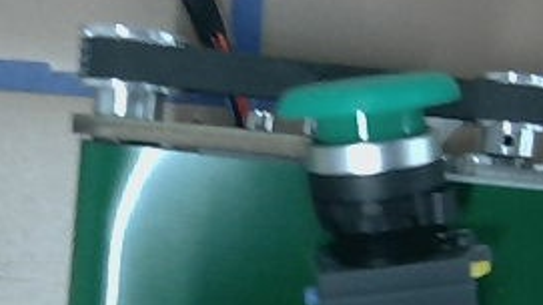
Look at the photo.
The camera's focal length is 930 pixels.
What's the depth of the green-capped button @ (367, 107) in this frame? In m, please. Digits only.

0.201

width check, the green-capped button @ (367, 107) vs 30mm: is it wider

no

